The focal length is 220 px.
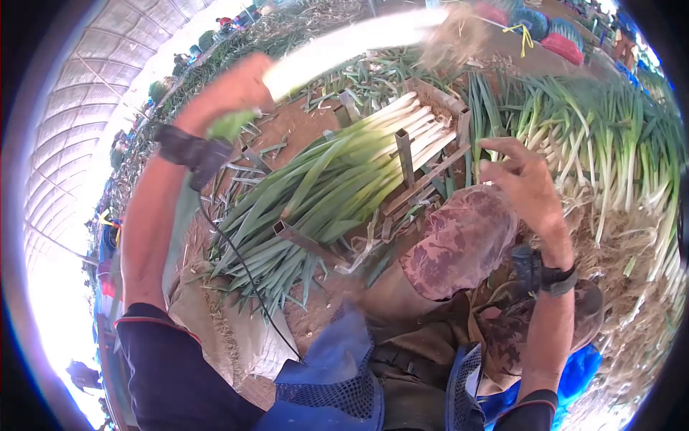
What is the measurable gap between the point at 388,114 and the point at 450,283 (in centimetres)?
63.0

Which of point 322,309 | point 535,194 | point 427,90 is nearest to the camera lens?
point 535,194

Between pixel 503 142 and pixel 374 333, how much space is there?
0.386 meters

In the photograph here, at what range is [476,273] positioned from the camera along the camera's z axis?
348mm

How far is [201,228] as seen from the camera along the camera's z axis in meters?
1.253

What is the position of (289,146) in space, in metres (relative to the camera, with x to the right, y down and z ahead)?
(-0.420, -0.435, 1.218)

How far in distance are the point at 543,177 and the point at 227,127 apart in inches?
16.18

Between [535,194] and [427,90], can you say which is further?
[427,90]

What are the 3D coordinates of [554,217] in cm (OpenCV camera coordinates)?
(21.1, -0.2, 16.9)

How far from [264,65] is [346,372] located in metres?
0.431

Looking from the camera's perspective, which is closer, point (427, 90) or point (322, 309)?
point (427, 90)

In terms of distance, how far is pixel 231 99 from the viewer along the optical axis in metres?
0.182

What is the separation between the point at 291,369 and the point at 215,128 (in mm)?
409

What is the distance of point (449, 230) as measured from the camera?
0.359 m

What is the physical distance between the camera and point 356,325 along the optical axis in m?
0.397

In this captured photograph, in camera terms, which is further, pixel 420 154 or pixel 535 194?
pixel 420 154

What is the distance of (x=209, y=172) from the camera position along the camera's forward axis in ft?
0.727

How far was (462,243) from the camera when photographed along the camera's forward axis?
0.341m

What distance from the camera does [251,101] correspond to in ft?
0.673

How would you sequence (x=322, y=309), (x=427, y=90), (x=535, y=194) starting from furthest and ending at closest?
(x=322, y=309) > (x=427, y=90) > (x=535, y=194)

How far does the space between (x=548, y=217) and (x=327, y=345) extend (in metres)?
0.439

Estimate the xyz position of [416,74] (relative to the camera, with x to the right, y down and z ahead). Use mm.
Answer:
(333, -857, 1073)

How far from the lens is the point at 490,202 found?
319mm
